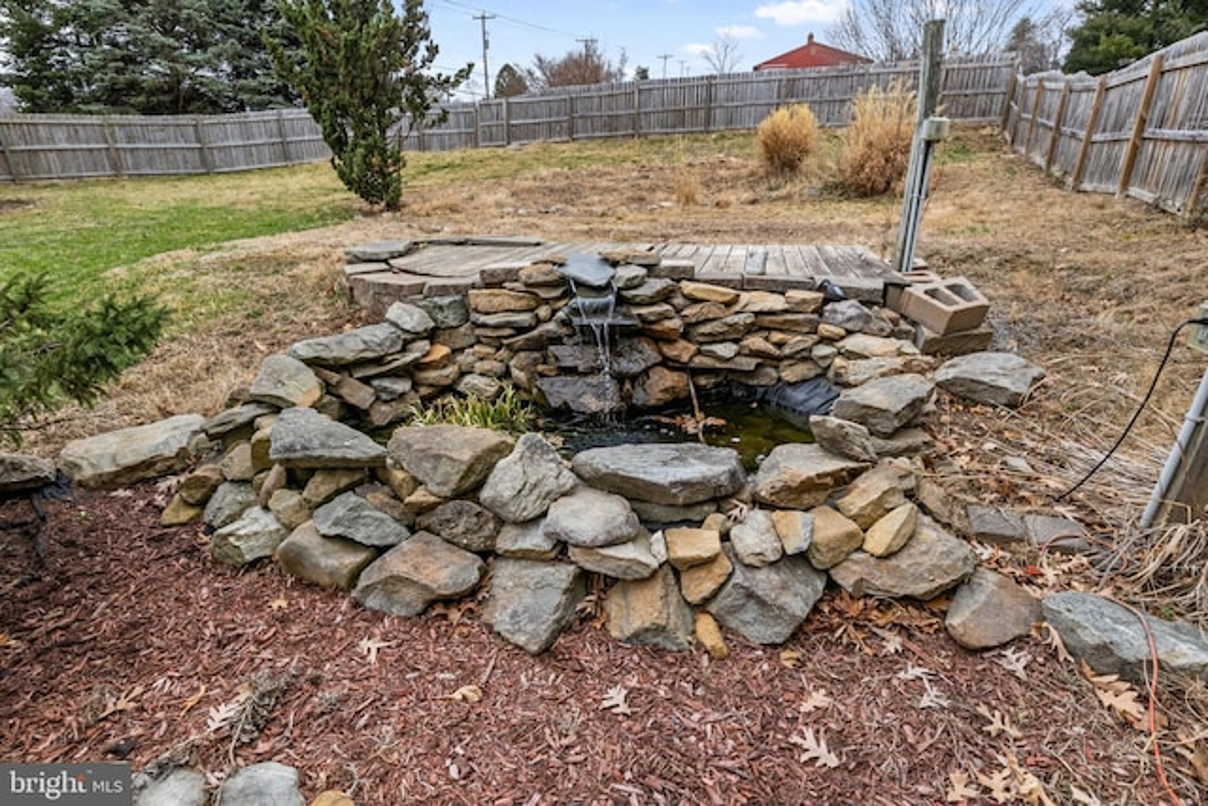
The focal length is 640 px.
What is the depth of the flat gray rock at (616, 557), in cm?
189.9
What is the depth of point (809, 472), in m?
2.082
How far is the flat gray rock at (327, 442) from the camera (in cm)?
217.0
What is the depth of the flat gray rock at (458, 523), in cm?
208.0
